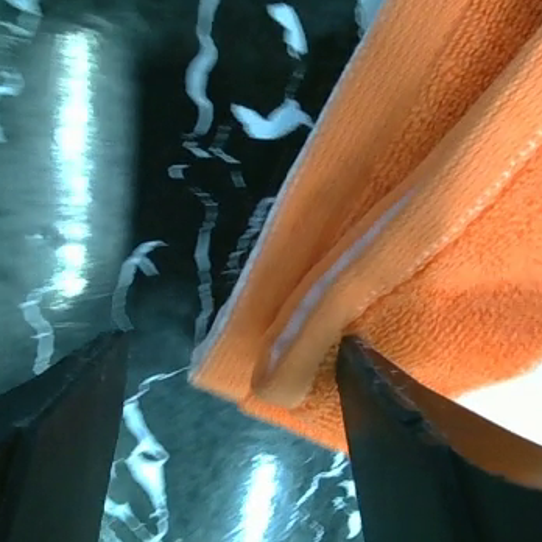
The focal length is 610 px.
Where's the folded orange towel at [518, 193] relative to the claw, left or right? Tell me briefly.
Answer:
For the folded orange towel at [518, 193], it's right.
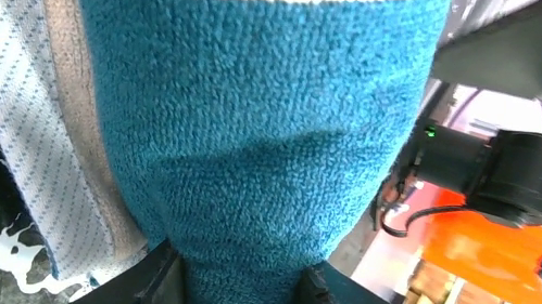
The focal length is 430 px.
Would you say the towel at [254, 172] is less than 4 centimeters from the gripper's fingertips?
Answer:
No
